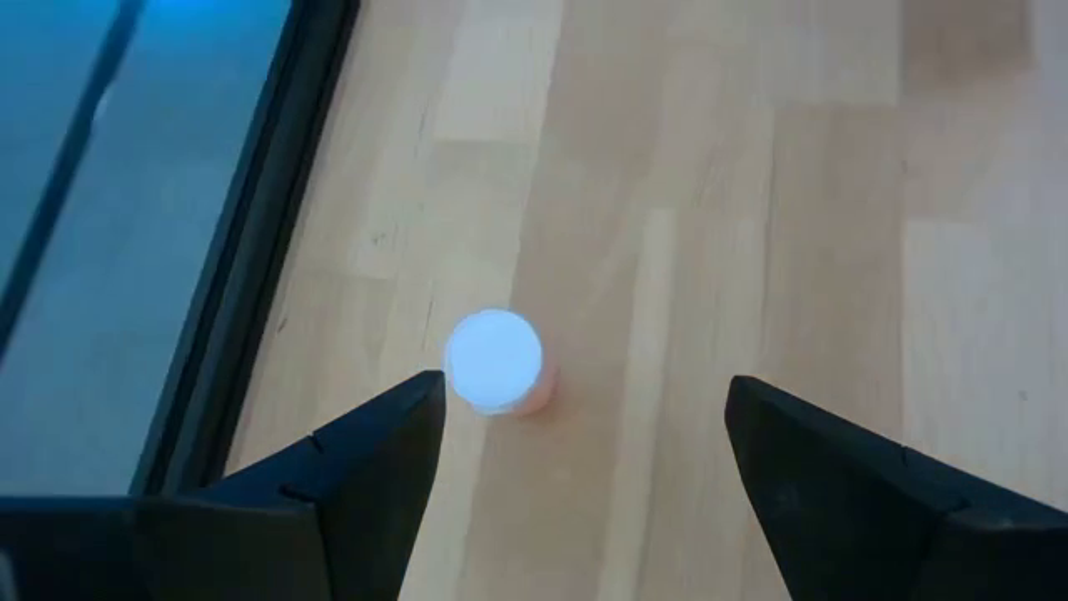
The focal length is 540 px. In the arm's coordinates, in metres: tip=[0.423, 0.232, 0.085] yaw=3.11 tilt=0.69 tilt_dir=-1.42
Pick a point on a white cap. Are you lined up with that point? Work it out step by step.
White cap: pixel (496, 363)
Where the gripper would land if it went straight down: (605, 437)
Gap right in the image ≈ -0.024 m
Gap up in the image ≈ 0.014 m
Image right, in the arm's axes = (cos(yaw), sin(yaw)) = (cos(3.11), sin(3.11)) = (-1.000, 0.032)
Image up, in the arm's axes = (-sin(yaw), cos(yaw)) = (-0.032, -1.000)
Move = gap right · image right + gap up · image up = -0.024 · (-1.000, 0.032) + 0.014 · (-0.032, -1.000) = (0.024, -0.015) m
Target = tip + move = (0.423, 0.232) + (0.024, -0.015) = (0.447, 0.217) m
Distance to move = √(0.024² + (-0.015)²) = 0.028 m
Lined up (within 0.02 m)? 0.028 ≥ 0.02, so no
